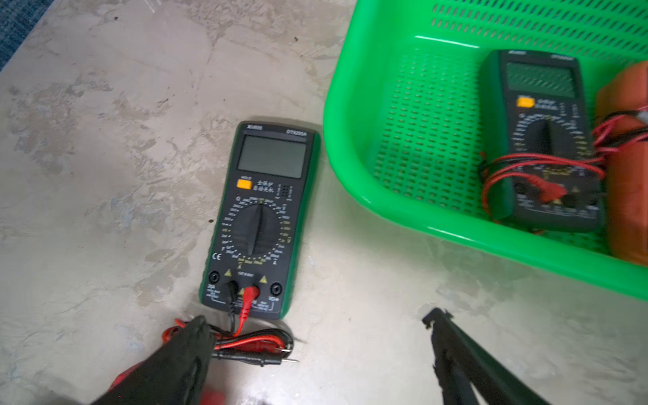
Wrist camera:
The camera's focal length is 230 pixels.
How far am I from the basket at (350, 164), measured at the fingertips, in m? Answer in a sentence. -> The straight-line distance between the gripper tips and the basket at (350, 164) is 0.088 m.
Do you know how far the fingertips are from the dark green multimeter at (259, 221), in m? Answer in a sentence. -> From the end effector fingertips to the dark green multimeter at (259, 221) it is 0.131 m.
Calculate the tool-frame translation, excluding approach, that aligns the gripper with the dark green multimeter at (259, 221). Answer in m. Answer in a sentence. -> It's 0.057 m left and 0.021 m down in the gripper's frame.
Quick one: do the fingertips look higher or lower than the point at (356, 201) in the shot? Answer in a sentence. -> The fingertips are lower in the shot.
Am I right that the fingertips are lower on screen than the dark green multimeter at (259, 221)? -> Yes.
